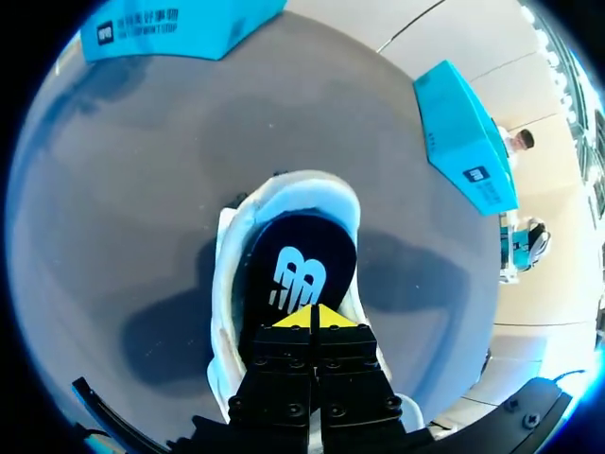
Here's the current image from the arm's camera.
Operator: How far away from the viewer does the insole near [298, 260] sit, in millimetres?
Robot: 97
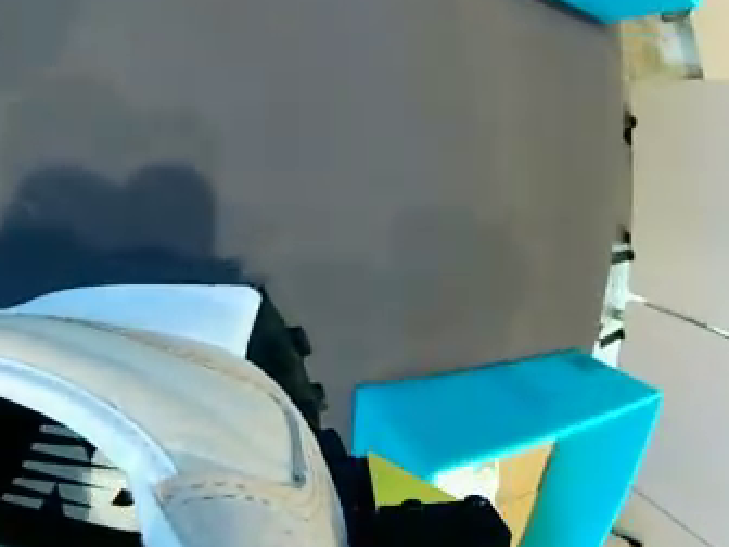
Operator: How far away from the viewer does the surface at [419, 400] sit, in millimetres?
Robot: 390
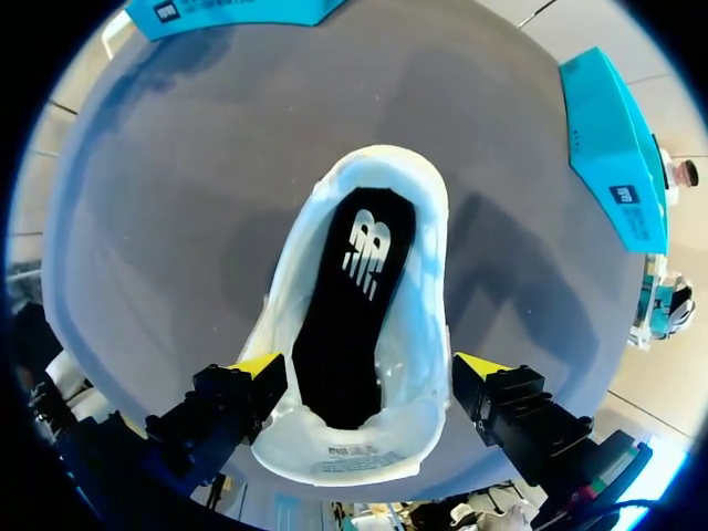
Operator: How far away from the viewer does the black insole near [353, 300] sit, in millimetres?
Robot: 163
